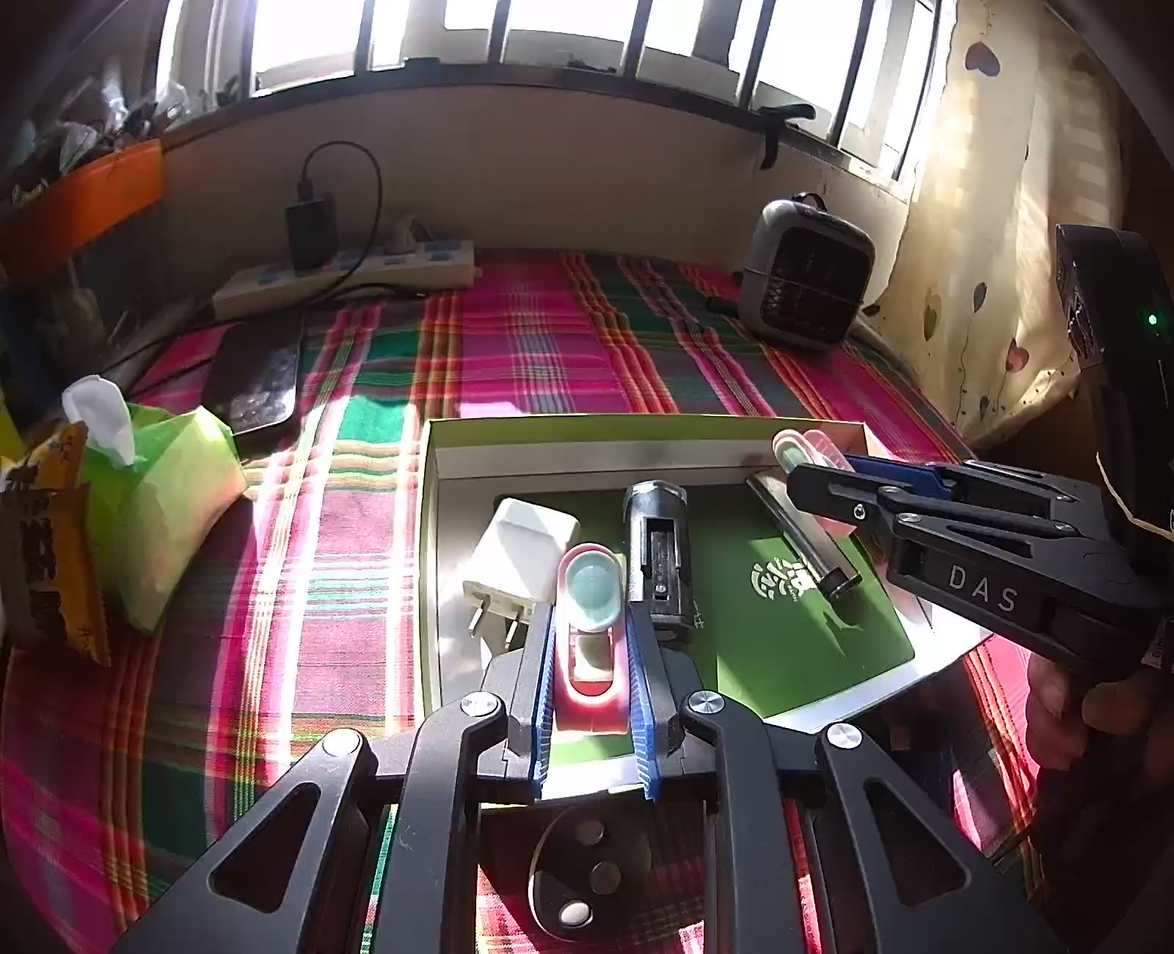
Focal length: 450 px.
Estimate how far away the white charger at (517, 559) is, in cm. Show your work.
Physical size ≈ 4.3 cm
Opposite edges: (496, 614), (538, 505)
Size in the image = √((538 - 496)² + (614 - 505)²) = 117 px
Depth = focal length · physical size / size in the image = 450 · 4.3 / 117 = 16.5 cm
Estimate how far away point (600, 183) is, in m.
0.40
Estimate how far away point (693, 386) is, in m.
0.29
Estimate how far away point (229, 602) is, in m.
0.14
